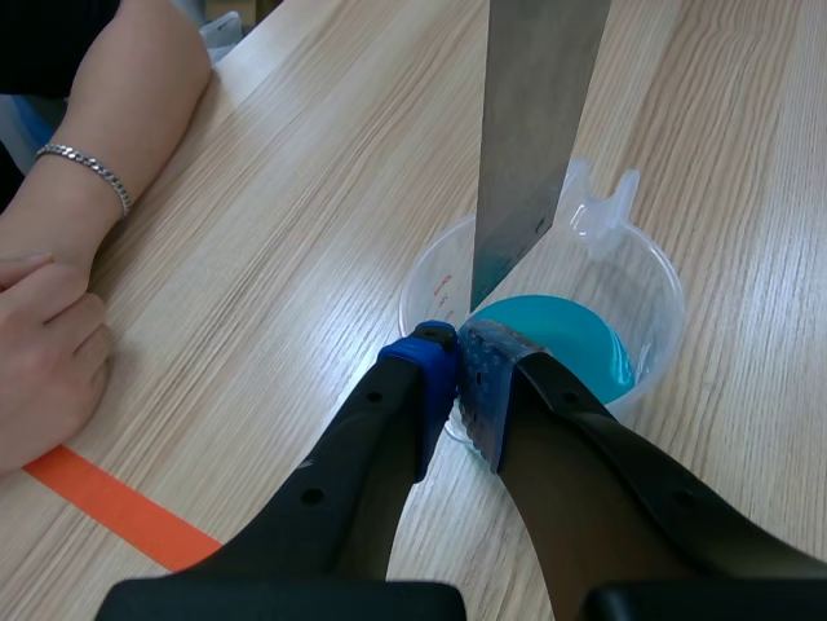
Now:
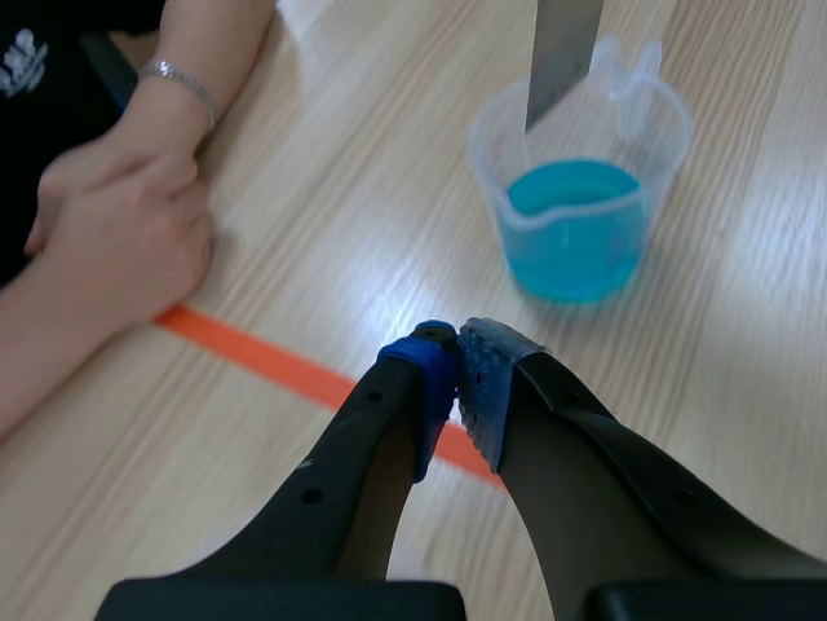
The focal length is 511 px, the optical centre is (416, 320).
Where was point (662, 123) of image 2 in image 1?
[644, 280]
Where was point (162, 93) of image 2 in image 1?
[60, 179]
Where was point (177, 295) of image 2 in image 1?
[57, 437]
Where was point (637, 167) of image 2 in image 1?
[613, 313]
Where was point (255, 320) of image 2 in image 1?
[150, 474]
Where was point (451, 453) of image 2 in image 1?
out of view
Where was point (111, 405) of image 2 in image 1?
out of view
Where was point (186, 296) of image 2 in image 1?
[69, 438]
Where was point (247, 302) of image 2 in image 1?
[144, 447]
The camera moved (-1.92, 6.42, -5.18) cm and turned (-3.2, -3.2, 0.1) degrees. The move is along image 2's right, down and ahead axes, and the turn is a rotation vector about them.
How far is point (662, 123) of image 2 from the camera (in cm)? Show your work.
In image 1: (644, 280)
Lens distortion: small
Without the rotation = (644, 280) rotated by (3.2, 3.2, -0.1) degrees = (681, 249)
Parallax in y = 249 - 123 = 126 px
Pixels from centre = 249 - 320 = -71 px
Depth = (focal length × move down - pixels from centre × move ahead) / parallax = (511 × 6.42 - (-71) × (-5.18)) / 126 = (3280.62 - 367.78) / 126 = 2912.84 / 126 = 23.1 cm
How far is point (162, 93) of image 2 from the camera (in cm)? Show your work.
In image 1: (60, 179)
Lens distortion: small
Without the rotation = (60, 179) rotated by (3.2, 3.2, -0.1) degrees = (95, 154)
Parallax in x = 95 - 162 = -67 px
Pixels from centre = 95 - 416 = -321 px
Depth = (focal length × move right - pixels from centre × move ahead) / parallax = (511 × (-1.92) - (-321) × (-5.18)) / (-67) = (-981.12 - 1662.78) / (-67) = -2643.9 / (-67) = 39.5 cm
